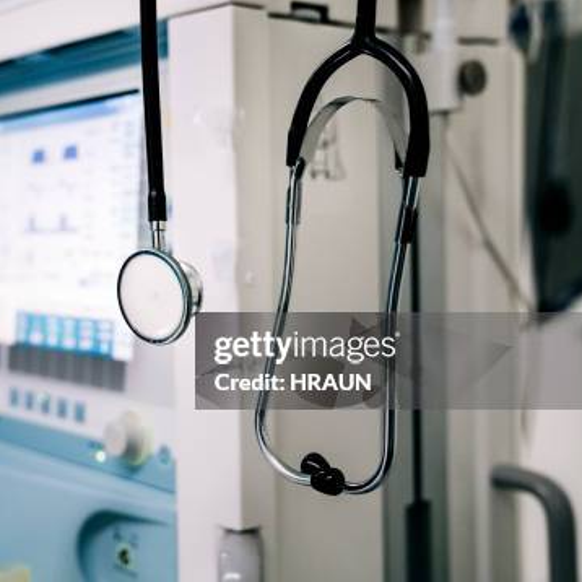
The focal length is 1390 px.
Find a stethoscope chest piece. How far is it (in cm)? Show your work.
Pixel: (158, 295)
Opposite edges: (147, 249), (169, 342)
Apparent span = √((169 − 147)² + (342 − 249)²) = 96 px
Real span ≈ 5.2 cm
Distance = focal length × real span ÷ apparent span = 1390 × 5.2 ÷ 96 = 75.3 cm
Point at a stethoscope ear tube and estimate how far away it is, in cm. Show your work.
Pixel: (387, 428)
Opposite edges: (325, 493), (403, 178)
Apparent span = √((403 − 325)² + (493 − 178)²) = 325 px
Real span ≈ 17.1 cm
Distance = focal length × real span ÷ apparent span = 1390 × 17.1 ÷ 325 = 73.1 cm
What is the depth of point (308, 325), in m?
0.80
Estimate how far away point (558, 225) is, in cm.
128.4
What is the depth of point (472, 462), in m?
0.95
